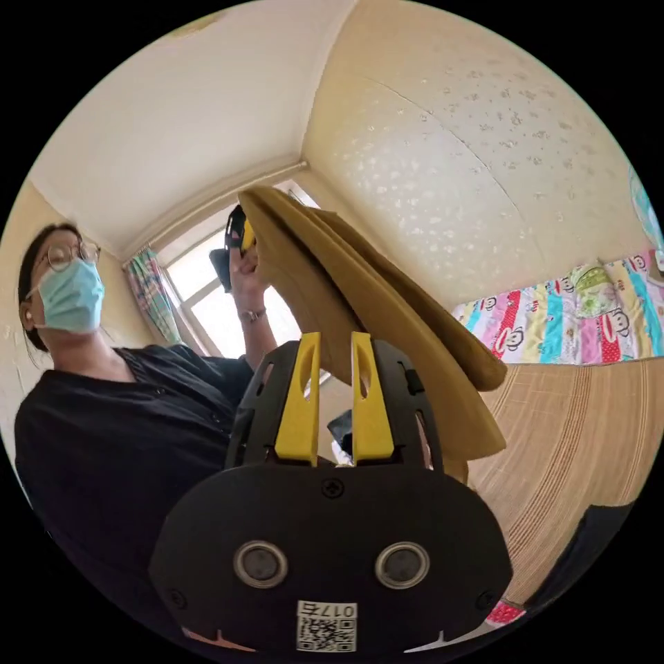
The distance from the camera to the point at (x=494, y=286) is 1204 millimeters.
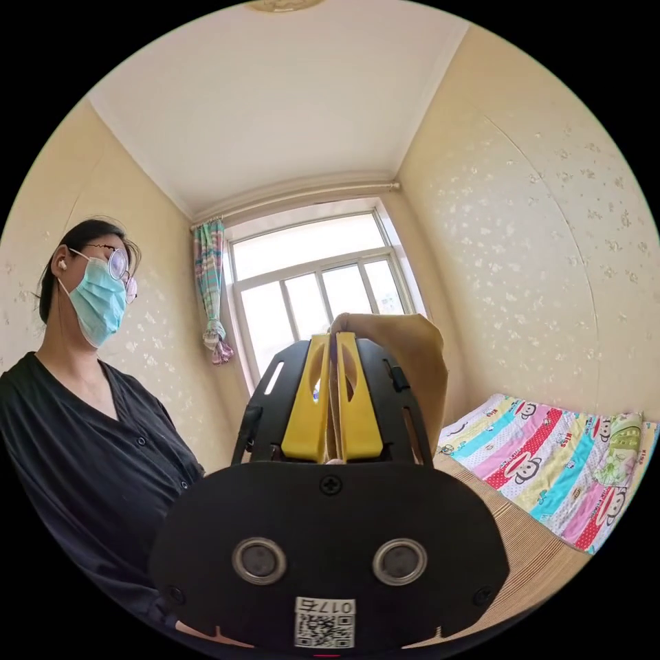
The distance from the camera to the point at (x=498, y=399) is 1274 millimeters.
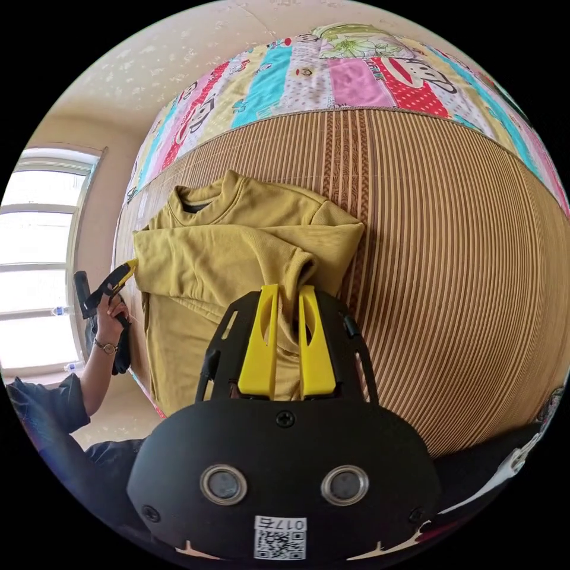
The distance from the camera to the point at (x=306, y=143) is 186 millimeters.
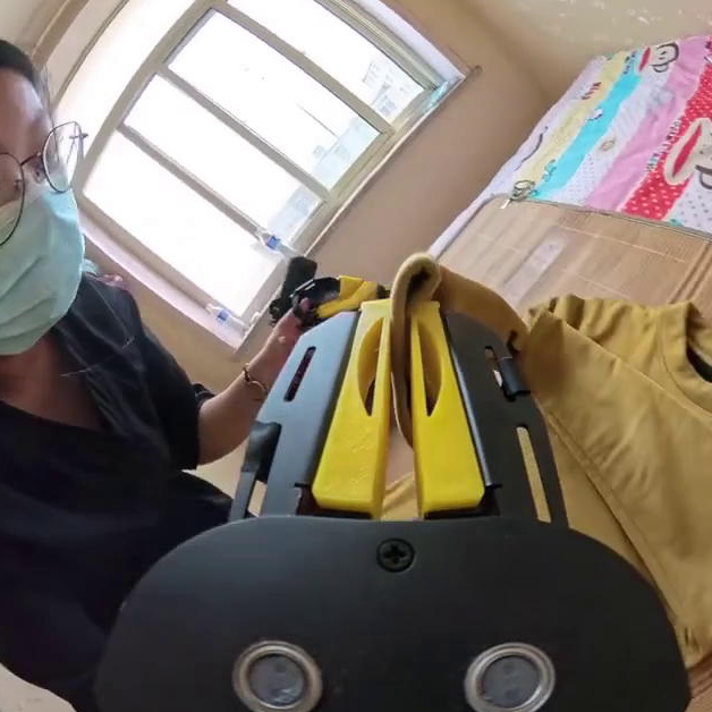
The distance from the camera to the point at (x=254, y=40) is 1072 millimeters.
